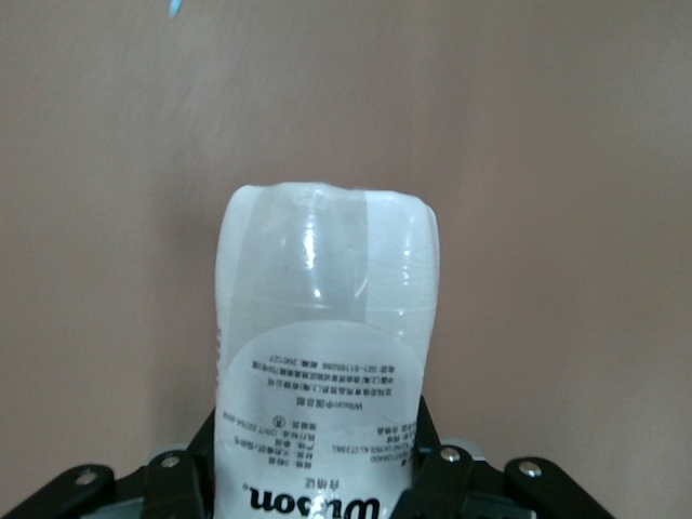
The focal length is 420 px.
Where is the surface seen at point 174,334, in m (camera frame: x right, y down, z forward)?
(-0.080, 0.034, 0.191)

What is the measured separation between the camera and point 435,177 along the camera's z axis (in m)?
0.205

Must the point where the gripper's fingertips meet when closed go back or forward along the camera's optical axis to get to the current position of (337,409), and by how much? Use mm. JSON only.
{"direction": "back", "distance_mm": 57}

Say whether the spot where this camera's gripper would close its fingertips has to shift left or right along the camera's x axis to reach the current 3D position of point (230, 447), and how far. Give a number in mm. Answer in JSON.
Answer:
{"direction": "left", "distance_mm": 21}

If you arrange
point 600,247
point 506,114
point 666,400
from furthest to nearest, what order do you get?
point 666,400
point 600,247
point 506,114

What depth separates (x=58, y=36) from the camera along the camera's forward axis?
166 millimetres

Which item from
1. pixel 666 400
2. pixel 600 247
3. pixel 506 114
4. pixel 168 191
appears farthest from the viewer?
pixel 666 400

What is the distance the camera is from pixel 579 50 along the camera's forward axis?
21.0cm

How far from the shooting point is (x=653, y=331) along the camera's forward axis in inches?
9.59

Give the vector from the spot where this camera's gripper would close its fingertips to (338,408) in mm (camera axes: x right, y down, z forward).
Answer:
(8, -22, -57)

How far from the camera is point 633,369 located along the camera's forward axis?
0.244 m

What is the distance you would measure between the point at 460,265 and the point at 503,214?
0.035 meters

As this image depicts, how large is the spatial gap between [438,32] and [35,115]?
17.8cm

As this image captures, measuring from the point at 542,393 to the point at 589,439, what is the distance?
0.047 metres

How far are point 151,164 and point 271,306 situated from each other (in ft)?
0.360

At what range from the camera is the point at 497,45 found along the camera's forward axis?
20.2 cm

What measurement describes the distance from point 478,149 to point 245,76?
0.377 ft

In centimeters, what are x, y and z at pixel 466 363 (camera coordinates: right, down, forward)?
(6.3, 5.5, 22.2)

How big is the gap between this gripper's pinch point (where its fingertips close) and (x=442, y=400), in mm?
86

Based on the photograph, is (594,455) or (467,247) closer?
(467,247)

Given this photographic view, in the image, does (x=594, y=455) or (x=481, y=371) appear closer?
(x=481, y=371)

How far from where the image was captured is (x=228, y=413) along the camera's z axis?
0.113m

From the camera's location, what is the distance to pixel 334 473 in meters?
0.108

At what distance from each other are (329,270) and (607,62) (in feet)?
0.669

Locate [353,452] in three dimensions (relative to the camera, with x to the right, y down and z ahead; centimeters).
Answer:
(0.1, 5.0, 10.8)

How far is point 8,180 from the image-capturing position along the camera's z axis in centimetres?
17.0

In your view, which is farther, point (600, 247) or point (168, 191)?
point (600, 247)
